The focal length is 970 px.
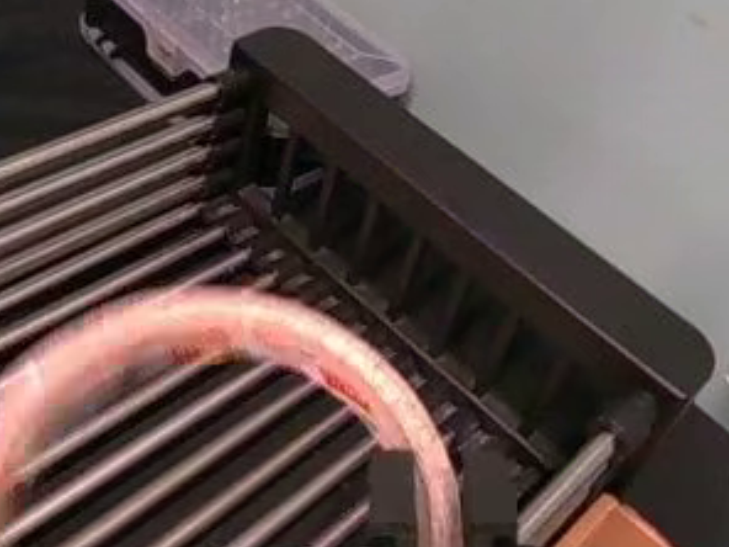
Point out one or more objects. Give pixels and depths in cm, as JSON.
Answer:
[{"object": "white tape", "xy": [203, 319], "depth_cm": 19.6}, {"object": "black box", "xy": [471, 245], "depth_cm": 32.9}]

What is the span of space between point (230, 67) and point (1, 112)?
0.14 metres

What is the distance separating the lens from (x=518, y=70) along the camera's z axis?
42.4 centimetres

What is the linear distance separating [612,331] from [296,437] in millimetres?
119

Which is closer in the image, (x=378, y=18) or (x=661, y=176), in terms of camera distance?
(x=661, y=176)

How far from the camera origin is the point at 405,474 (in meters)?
0.17

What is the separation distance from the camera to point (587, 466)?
0.28 metres

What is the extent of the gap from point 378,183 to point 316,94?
0.04m

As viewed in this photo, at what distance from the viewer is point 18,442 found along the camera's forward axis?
18.7 cm

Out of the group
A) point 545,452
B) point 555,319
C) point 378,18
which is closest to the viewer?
point 555,319

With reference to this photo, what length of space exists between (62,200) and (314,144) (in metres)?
0.09

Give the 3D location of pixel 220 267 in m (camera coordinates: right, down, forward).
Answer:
(-0.058, -0.003, 0.394)

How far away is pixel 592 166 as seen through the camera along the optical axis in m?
0.42

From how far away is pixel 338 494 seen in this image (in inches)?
13.50

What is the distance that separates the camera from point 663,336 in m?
0.31

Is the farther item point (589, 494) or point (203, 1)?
point (203, 1)

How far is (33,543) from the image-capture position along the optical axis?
1.018ft

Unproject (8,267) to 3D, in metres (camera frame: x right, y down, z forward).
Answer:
(-0.127, -0.003, 0.353)
